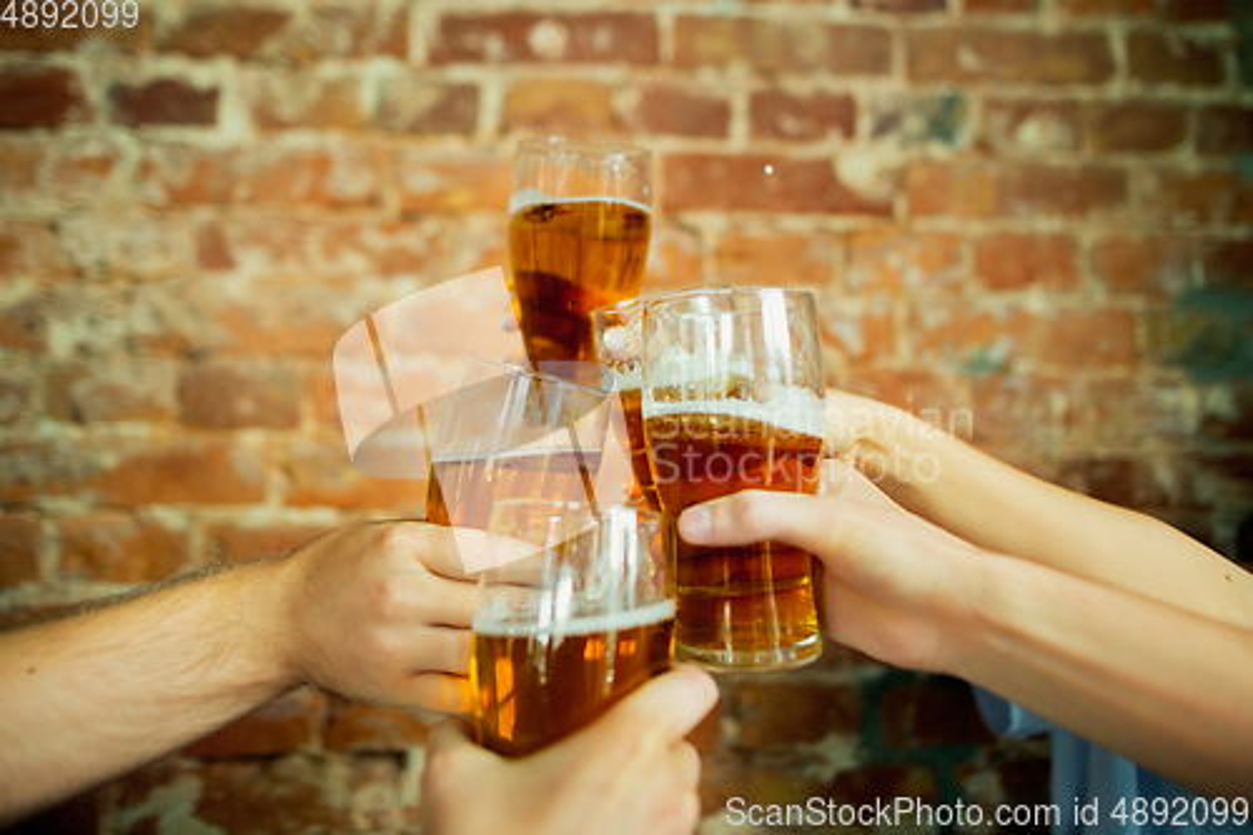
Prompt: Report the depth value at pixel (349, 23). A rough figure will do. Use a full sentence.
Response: Pixel (349, 23) appears at a camera distance of 911 millimeters.

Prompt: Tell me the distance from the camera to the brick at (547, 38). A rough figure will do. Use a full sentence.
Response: Relative to the camera, the brick at (547, 38) sits at a depth of 913 millimeters.

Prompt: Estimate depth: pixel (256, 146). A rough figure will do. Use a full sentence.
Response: Pixel (256, 146) has a depth from the camera of 908 millimeters.

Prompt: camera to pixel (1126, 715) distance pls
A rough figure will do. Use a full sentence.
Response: In this image, the depth of pixel (1126, 715) is roughly 482 millimeters.

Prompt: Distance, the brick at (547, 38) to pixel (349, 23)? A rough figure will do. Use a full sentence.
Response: In the real scene, the brick at (547, 38) and pixel (349, 23) are separated by 218 millimeters, point to point.

